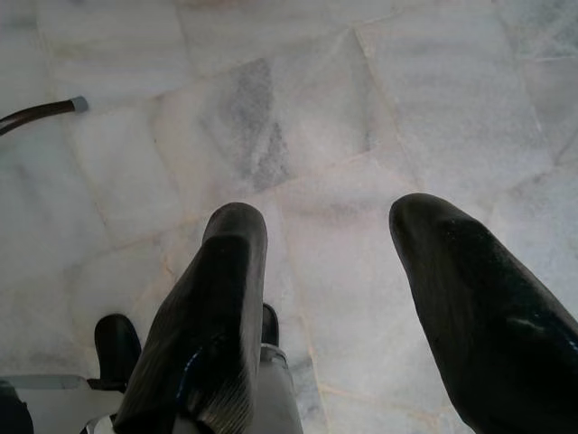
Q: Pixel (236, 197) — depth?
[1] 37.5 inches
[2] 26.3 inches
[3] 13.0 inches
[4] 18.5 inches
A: 2
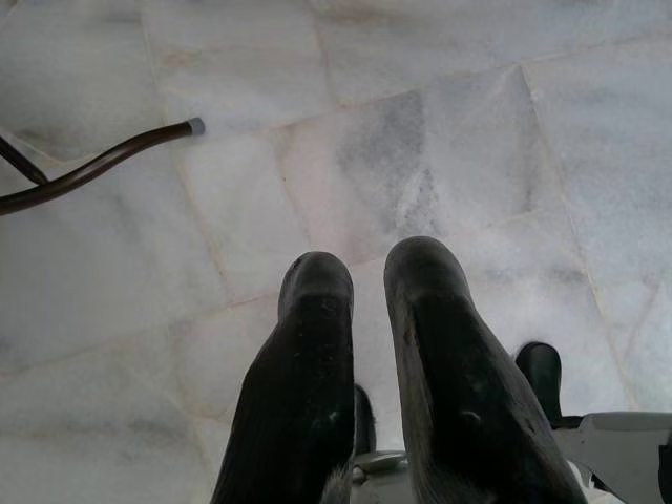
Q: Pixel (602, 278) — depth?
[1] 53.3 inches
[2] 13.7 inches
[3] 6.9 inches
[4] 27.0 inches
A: 4
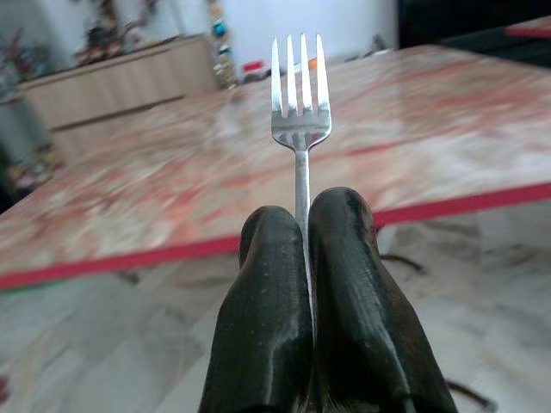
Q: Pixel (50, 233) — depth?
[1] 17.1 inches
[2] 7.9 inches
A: 1
